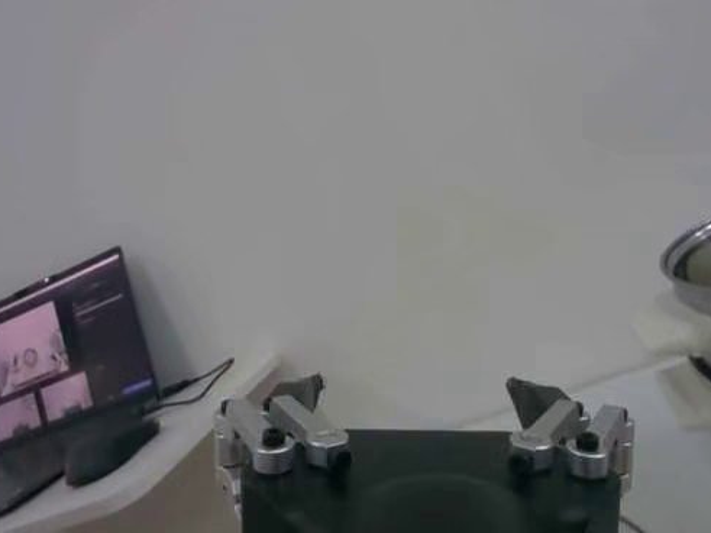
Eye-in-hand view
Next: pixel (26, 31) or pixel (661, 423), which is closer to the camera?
Pixel (661, 423).

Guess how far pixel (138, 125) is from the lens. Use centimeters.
76.2 cm.

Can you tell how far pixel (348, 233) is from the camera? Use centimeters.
70.6 cm.

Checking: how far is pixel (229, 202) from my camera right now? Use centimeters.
74.5 cm.

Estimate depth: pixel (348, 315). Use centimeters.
72.5 cm.

